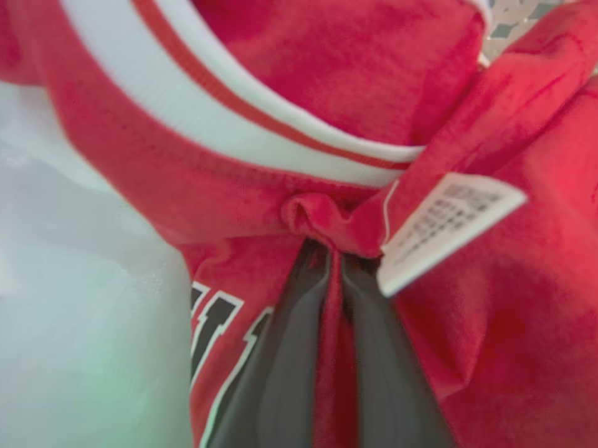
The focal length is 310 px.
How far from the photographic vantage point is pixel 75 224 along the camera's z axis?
10.7cm

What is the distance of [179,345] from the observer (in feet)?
0.385

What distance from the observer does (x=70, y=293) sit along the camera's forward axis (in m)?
0.109

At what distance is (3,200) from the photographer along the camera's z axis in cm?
9.6

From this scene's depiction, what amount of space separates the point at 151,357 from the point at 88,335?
2.2cm

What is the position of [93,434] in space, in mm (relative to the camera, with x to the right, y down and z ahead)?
(-70, 72, 108)

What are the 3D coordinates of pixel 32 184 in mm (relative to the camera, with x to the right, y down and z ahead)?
(-85, -13, 100)

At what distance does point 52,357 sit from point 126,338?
23mm

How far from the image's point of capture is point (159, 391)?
0.114 metres

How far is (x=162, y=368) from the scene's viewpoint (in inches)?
4.53

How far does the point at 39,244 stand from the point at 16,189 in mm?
19

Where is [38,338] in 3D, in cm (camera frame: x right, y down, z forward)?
(-8.7, 3.8, 10.6)

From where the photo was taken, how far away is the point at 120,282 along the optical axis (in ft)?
0.374

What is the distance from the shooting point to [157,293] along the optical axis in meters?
0.117

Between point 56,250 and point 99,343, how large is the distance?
0.116ft

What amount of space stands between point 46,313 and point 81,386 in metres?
0.028

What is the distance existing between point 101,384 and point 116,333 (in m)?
0.018

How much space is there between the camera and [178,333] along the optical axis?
0.118 m
